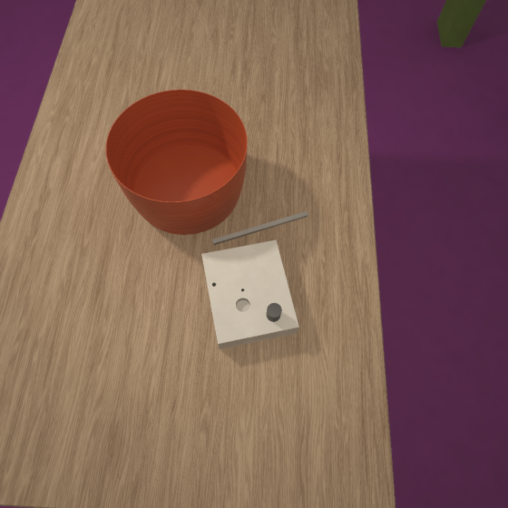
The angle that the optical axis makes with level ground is 65°.
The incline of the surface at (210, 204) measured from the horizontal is 88°.
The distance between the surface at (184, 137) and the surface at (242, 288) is 37.5 cm.
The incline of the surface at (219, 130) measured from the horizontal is 84°.
